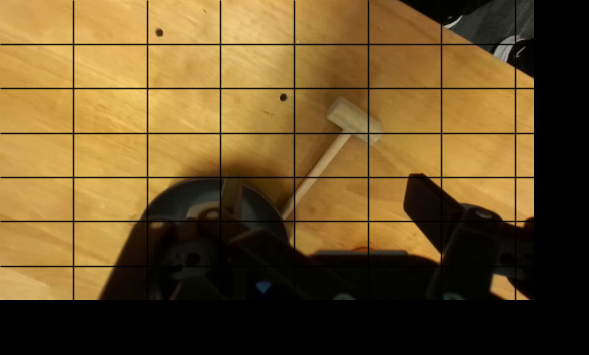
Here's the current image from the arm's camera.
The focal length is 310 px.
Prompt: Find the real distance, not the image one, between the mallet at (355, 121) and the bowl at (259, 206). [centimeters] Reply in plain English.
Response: The actual distance between the mallet at (355, 121) and the bowl at (259, 206) is close to 14.8 centimetres.

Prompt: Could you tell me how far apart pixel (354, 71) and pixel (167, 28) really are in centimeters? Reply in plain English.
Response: Pixel (354, 71) and pixel (167, 28) are 21.8 centimetres apart.

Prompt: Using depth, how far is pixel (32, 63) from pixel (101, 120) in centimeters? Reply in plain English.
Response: The actual distance between pixel (32, 63) and pixel (101, 120) is close to 9.5 centimetres.

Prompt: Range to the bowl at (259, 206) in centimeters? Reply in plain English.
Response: The depth of the bowl at (259, 206) is 36.0 centimetres.

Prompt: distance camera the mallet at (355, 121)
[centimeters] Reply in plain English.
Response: The mallet at (355, 121) is at a depth of 35.0 centimetres.

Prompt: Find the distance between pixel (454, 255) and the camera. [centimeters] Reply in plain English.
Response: From the viewpoint of this photo, pixel (454, 255) is 8.6 centimetres away.

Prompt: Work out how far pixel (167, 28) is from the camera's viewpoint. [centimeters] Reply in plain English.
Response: From the lens, pixel (167, 28) is about 34.4 centimetres away.

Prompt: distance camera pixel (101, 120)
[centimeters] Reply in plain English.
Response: The camera's distance to pixel (101, 120) comes out to 36.7 centimetres.

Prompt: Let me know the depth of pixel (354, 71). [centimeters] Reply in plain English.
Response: The depth of pixel (354, 71) is 35.6 centimetres.

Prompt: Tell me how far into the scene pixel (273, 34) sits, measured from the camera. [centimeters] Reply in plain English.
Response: Looking through the camera, pixel (273, 34) is about 34.7 centimetres away.

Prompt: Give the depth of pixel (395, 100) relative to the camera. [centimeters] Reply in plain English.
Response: The image puts pixel (395, 100) at a depth of 36.5 centimetres.

